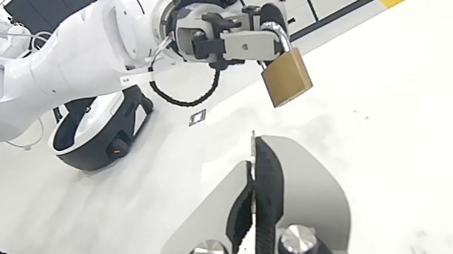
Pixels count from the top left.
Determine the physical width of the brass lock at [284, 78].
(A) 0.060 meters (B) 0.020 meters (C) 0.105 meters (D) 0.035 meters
(D)
